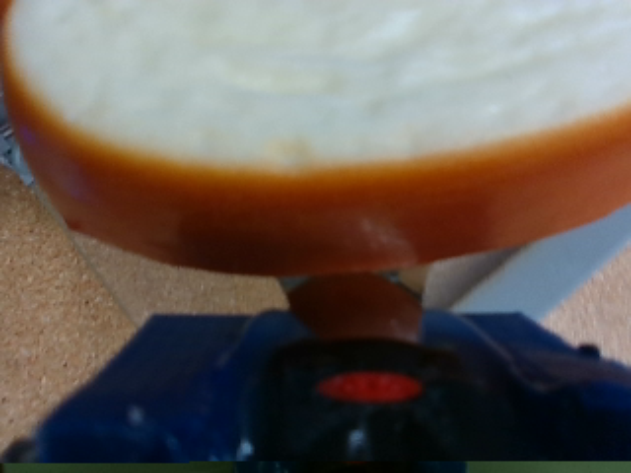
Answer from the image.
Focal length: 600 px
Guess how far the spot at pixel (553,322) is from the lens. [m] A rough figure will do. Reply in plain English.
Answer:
The distance between the lens and the spot at pixel (553,322) is 0.28 meters.
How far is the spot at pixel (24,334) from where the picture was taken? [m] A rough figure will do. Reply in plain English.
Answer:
The distance from the camera to the spot at pixel (24,334) comes out to 0.27 meters.
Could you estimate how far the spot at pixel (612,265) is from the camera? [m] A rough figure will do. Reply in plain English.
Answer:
Along the camera's viewing axis, the spot at pixel (612,265) is 0.29 meters out.
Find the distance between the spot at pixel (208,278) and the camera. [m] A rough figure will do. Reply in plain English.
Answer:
From the viewpoint of this photo, the spot at pixel (208,278) is 0.28 meters away.
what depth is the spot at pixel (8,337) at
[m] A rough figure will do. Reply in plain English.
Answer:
The distance from the camera to the spot at pixel (8,337) comes out to 0.27 meters.
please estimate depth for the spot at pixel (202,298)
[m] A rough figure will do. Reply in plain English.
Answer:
The distance from the camera to the spot at pixel (202,298) comes out to 0.28 meters.
